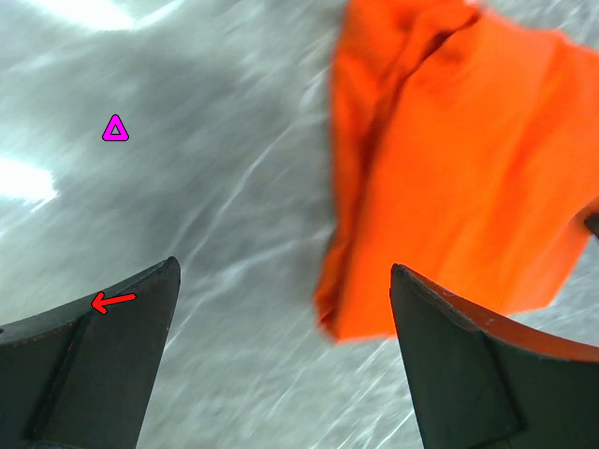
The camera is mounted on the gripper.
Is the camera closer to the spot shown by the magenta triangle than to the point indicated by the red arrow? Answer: Nope.
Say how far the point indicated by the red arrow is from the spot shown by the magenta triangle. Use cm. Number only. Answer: 9.5
